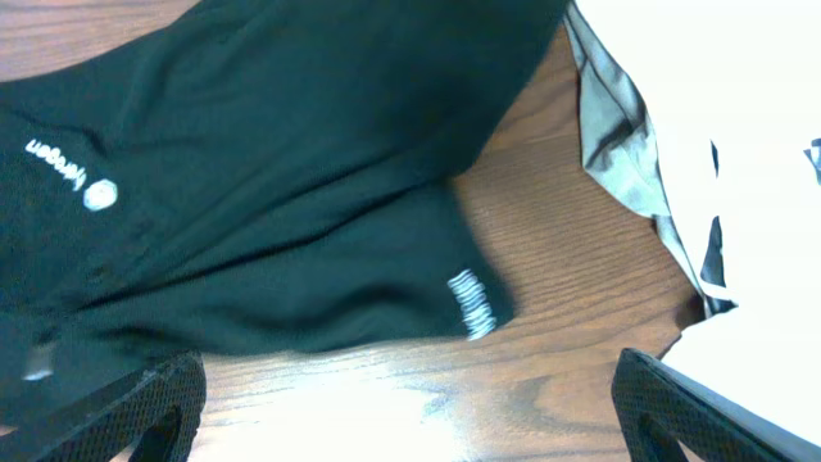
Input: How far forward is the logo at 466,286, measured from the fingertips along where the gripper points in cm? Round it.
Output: about 21 centimeters
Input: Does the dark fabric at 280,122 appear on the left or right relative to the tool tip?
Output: left
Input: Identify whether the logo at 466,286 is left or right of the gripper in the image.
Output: right
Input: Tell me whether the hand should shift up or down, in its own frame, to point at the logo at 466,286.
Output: down
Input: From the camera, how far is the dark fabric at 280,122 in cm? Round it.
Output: about 35 centimeters
